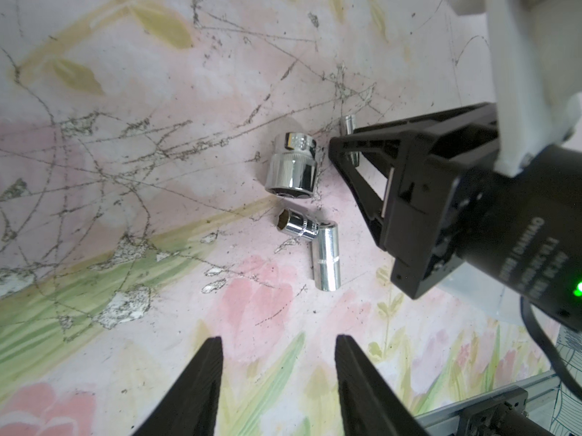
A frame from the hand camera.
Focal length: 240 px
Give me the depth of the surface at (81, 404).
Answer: Approximately 12.9 cm
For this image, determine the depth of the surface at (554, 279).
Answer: Approximately 8.8 cm
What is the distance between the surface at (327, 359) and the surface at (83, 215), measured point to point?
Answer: Approximately 20.4 cm
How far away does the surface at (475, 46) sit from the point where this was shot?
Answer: Approximately 25.9 cm
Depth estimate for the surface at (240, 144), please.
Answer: Approximately 15.2 cm
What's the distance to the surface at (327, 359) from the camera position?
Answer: Approximately 21.6 cm
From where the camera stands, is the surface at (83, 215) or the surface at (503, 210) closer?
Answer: The surface at (503, 210)
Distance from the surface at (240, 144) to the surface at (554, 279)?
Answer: Approximately 15.1 cm
